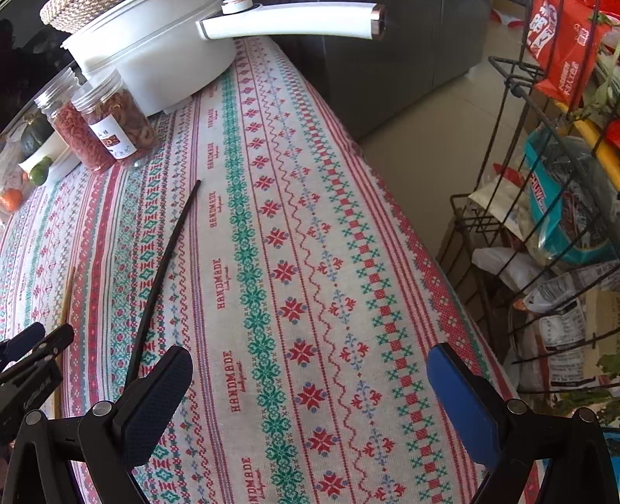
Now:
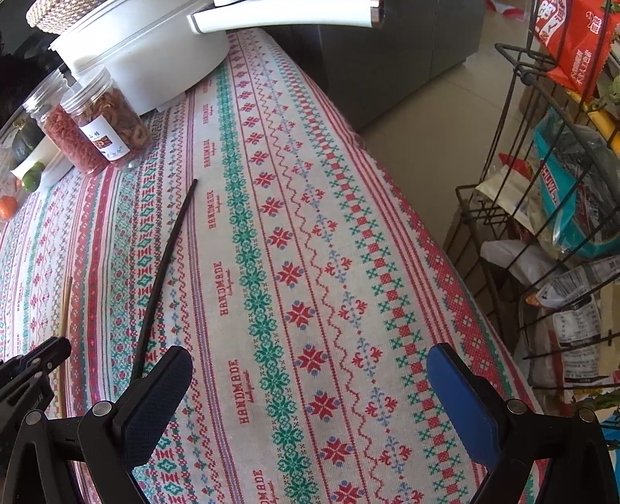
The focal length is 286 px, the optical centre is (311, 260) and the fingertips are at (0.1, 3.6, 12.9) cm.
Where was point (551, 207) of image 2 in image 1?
[539, 214]
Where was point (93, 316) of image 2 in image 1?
[95, 307]
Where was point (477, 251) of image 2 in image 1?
[469, 258]
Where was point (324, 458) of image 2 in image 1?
[310, 447]
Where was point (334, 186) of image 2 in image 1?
[330, 191]
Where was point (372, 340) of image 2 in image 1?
[359, 336]
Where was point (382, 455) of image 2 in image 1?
[366, 447]
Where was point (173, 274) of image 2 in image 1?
[174, 269]
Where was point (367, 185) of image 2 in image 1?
[361, 190]
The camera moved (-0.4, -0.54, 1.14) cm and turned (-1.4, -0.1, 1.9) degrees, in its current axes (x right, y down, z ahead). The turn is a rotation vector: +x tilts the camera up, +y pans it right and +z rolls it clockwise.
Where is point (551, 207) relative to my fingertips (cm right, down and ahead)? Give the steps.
Match in image 1: (539, 214)
Lens distortion: too large to triangulate
Estimated depth ≈ 14.9 cm
Right of the camera ≈ 17.5 cm
Down from the camera ≈ -3.9 cm
From the fingertips = (right, down, depth) - fingertips = (17.5, -3.9, 14.9) - (0.1, 3.6, 12.9) = (17.4, -7.5, 2.0) cm
Is that point where the fingertips would close? no
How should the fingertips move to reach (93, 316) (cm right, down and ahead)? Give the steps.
Match in image 1: (95, 307)
Lens distortion: too large to triangulate
Estimated depth ≈ 19.7 cm
Right of the camera ≈ -19.5 cm
Down from the camera ≈ 5.0 cm
From the fingertips = (right, down, depth) - fingertips = (-19.5, 5.0, 19.7) - (0.1, 3.6, 12.9) = (-19.6, 1.4, 6.8) cm
Is that point where the fingertips would close? no
